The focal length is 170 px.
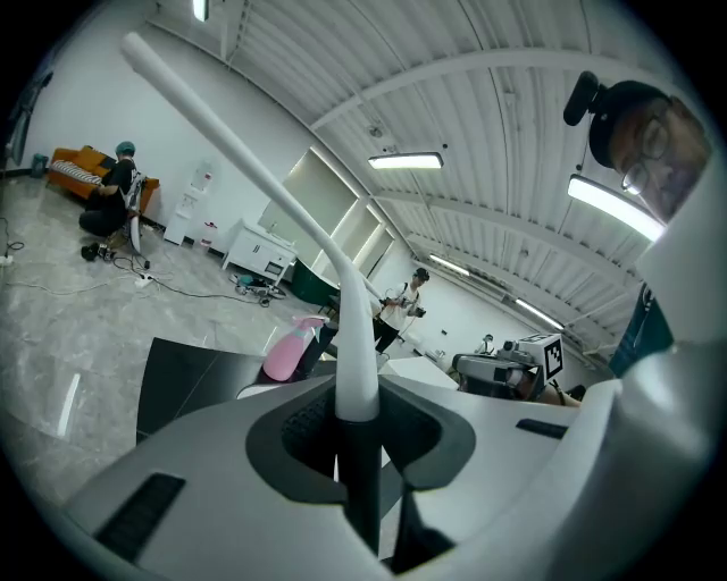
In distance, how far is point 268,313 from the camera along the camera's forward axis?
82.67 inches

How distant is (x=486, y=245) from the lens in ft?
9.163

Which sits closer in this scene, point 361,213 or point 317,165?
point 317,165

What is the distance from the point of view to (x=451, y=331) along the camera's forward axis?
4.475 m

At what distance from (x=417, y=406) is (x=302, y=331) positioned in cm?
38.1

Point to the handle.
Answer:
[354, 369]

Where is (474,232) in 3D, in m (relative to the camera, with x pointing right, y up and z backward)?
(2.046, 1.093, -2.698)

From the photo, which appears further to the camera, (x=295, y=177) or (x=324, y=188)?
(x=324, y=188)

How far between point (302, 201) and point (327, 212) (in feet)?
2.004

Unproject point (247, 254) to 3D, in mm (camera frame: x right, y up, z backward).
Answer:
(-1799, 585, -2366)

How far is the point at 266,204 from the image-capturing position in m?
2.572

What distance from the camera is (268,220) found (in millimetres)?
2758

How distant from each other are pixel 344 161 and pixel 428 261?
3.597 meters

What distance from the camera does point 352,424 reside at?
68 millimetres

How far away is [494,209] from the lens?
188.2 centimetres

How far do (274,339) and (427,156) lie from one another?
8.514 ft

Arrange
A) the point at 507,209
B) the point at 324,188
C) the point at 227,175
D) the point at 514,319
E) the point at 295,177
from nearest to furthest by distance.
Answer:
the point at 507,209 → the point at 227,175 → the point at 295,177 → the point at 324,188 → the point at 514,319

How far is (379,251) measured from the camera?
16.172 feet
